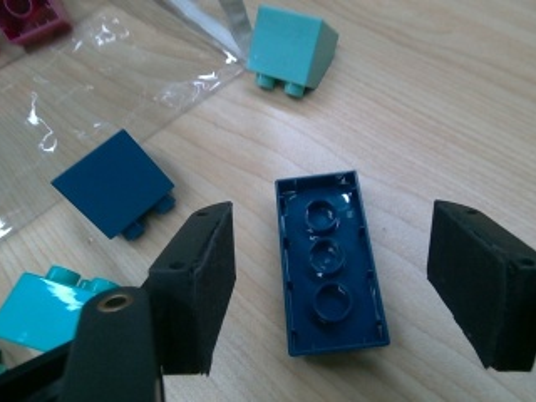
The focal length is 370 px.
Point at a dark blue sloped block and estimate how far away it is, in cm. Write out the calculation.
Location: (114, 181)
Edge pixels: (86, 217), (151, 159)
Apparent size = sqrt((151 - 86)^2 + (217 - 159)^2) = 87 px
Physical size: about 3.1 cm
Depth = focal length * physical size / apparent size = 370 * 3.1 / 87 = 13.2 cm
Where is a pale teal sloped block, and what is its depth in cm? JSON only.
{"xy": [292, 49], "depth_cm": 16.2}
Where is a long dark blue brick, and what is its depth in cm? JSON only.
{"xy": [329, 260], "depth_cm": 13.0}
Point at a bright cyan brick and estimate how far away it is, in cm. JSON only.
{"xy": [42, 307], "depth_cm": 10.7}
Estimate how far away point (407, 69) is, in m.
0.181
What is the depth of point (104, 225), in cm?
13.5
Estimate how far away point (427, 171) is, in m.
0.154
